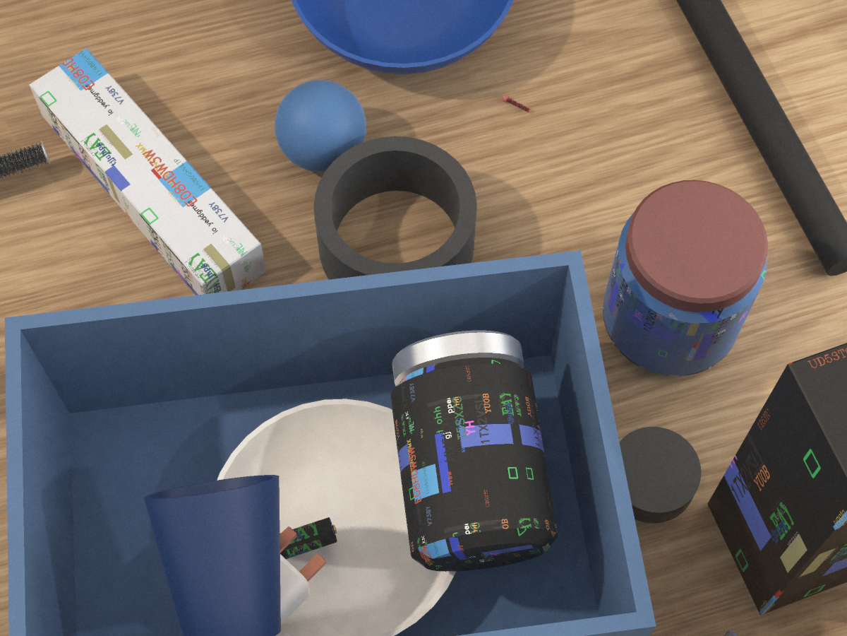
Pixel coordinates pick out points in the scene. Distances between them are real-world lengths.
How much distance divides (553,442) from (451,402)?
0.127 metres

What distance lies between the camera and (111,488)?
83.8cm

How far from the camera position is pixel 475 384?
0.745 metres

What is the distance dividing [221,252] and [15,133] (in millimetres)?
181

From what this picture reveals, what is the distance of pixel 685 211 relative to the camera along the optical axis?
0.804 m

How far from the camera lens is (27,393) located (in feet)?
2.458

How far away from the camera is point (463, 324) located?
2.683 feet

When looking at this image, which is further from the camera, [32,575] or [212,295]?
[212,295]

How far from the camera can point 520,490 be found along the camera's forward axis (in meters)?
0.731

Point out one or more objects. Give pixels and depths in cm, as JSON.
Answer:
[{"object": "box", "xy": [148, 177], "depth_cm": 88.5}, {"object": "ball", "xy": [318, 124], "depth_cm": 88.3}]

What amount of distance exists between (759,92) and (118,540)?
478 millimetres

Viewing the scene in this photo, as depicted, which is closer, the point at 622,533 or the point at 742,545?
the point at 622,533

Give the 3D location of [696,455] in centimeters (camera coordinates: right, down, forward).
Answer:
(15.4, 7.7, 82.9)

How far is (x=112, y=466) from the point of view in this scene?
84.3 cm

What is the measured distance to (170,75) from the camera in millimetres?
961

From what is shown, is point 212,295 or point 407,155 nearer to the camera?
point 212,295

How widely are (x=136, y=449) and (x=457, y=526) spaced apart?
8.77 inches

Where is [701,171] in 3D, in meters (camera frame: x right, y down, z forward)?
(0.176, -0.093, 0.931)
